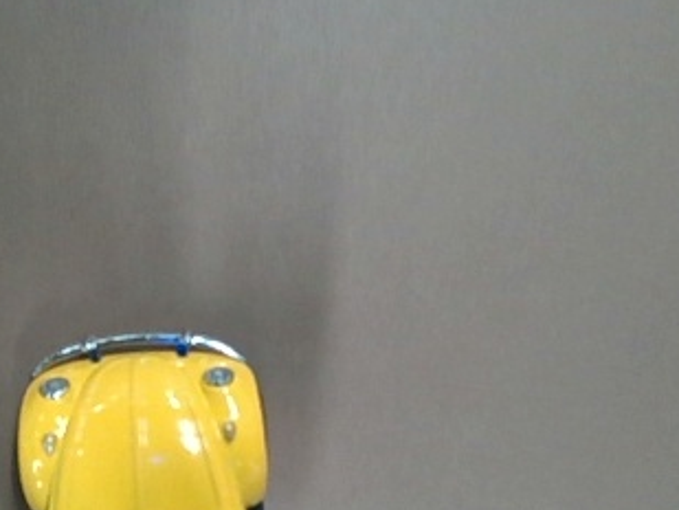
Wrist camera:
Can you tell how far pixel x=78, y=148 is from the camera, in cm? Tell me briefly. The z-distance from the camera to pixel x=78, y=148 is 16.5 centimeters.
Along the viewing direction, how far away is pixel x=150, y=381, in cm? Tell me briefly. Pixel x=150, y=381 appears at a camera distance of 14.5 centimeters.
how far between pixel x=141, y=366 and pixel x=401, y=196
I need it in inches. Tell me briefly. From pixel x=141, y=366 to pixel x=401, y=196 it is 2.6 inches.
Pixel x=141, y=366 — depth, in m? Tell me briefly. The distance between the lens and pixel x=141, y=366 is 0.148 meters.
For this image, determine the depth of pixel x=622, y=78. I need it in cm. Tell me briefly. Pixel x=622, y=78 has a depth from the camera of 19.3 centimeters.
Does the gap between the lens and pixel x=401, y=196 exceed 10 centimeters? yes
